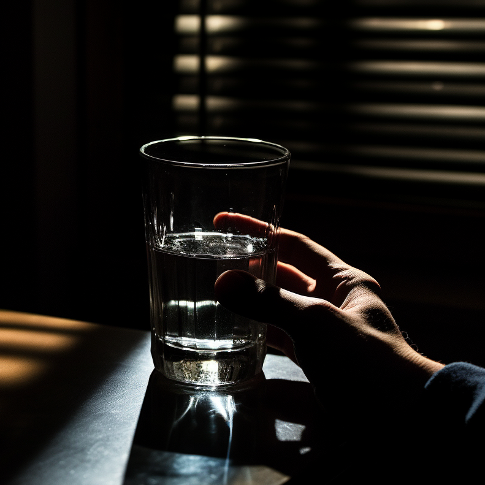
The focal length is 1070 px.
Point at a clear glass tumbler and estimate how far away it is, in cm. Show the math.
Position in the image: (206, 244)
Edge pixels: (198, 383), (216, 137)
Size in pixels = √((216 − 198)² + (383 − 137)²) = 247 px
True size ≈ 14.0 cm
Depth = focal length × true size ÷ size in pixels = 1070 × 14.0 ÷ 247 = 60.6 cm
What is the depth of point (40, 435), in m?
0.55
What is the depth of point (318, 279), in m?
0.69
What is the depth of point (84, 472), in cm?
52.0
